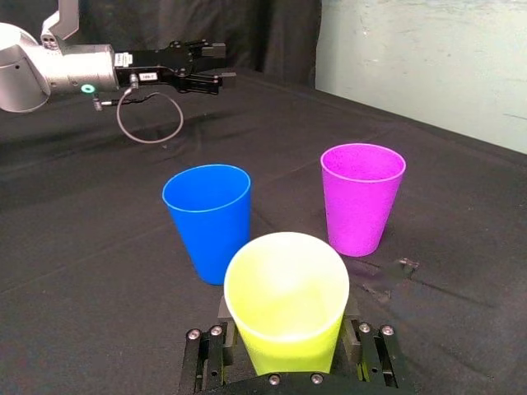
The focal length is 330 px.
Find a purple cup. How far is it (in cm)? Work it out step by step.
Position in the image: (361, 173)
Opposite edges: (361, 143), (371, 253)
Span in pixels = √((371 − 361)² + (253 − 143)²) = 110 px
Actual span ≈ 9.5 cm
Depth = focal length × actual span / span in pixels = 330 × 9.5 / 110 = 28.5 cm
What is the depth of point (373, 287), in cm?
25.1
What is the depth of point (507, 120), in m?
0.64
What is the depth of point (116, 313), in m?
0.25
